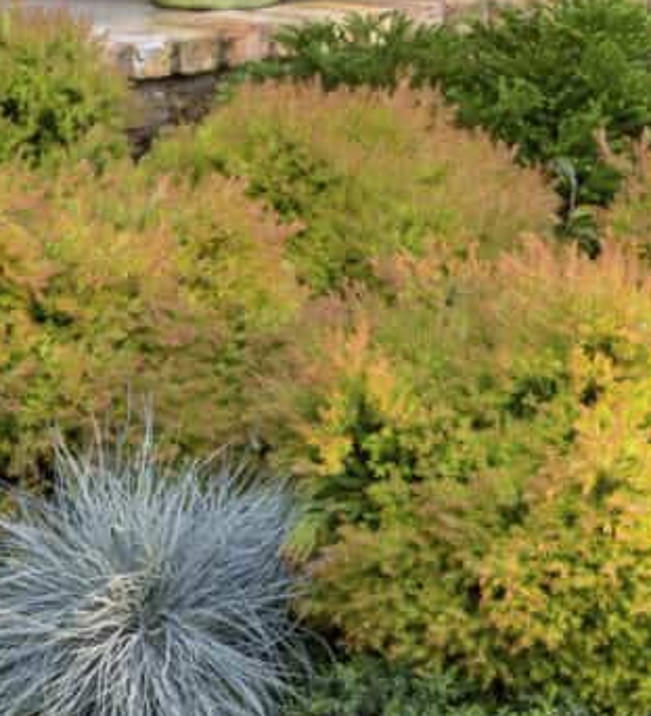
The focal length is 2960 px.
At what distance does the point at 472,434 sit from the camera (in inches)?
125

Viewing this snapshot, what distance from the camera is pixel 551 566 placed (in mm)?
3077

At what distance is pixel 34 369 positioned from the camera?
3491mm

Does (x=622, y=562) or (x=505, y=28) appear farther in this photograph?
(x=505, y=28)

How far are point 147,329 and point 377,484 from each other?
1.57 feet

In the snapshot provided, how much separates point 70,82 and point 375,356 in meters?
0.94

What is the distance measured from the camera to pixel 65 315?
355cm

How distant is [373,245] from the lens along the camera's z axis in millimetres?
3828

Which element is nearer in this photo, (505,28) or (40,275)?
(40,275)

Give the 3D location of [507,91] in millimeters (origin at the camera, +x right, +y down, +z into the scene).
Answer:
(267, -391, 4338)

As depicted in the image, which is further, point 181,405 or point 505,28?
point 505,28

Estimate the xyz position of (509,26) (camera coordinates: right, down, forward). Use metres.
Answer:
(0.28, -0.50, 4.47)

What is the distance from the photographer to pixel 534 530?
10.2 feet

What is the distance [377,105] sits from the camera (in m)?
3.96

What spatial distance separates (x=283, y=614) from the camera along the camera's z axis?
3294 millimetres

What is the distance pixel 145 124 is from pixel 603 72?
937mm

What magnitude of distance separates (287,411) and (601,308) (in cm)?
37

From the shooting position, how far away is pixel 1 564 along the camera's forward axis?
3410 mm

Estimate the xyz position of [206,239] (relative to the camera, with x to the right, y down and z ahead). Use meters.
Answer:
(-0.15, -0.15, 3.67)

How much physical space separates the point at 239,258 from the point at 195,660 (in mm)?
686

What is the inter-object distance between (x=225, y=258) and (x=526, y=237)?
16.9 inches
